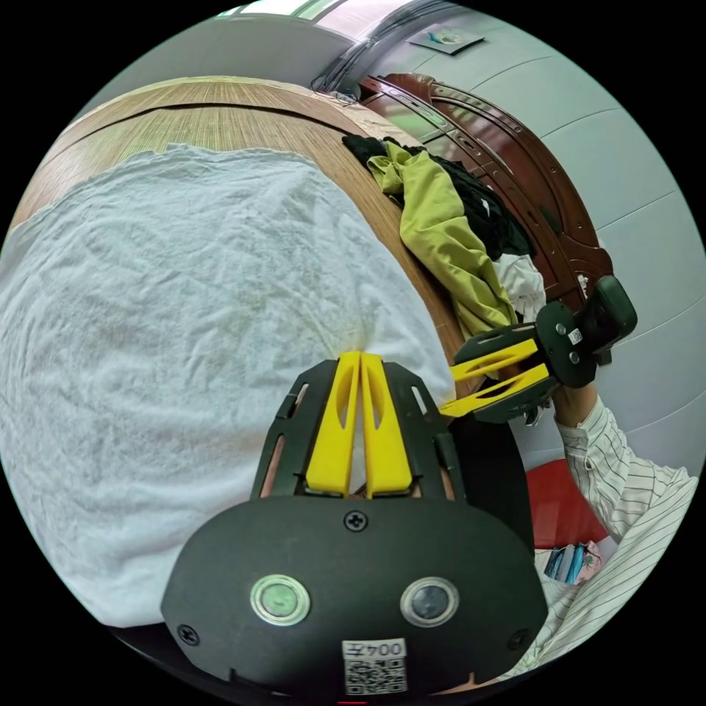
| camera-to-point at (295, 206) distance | 0.215 m |
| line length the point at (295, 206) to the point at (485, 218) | 0.607 m |
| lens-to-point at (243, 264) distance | 0.165 m |
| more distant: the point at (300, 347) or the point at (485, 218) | the point at (485, 218) |
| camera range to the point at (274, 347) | 0.166 m |
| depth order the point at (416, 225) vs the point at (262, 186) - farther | the point at (416, 225) |
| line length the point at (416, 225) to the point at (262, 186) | 0.281 m |
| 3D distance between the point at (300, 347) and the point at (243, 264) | 0.096 m |
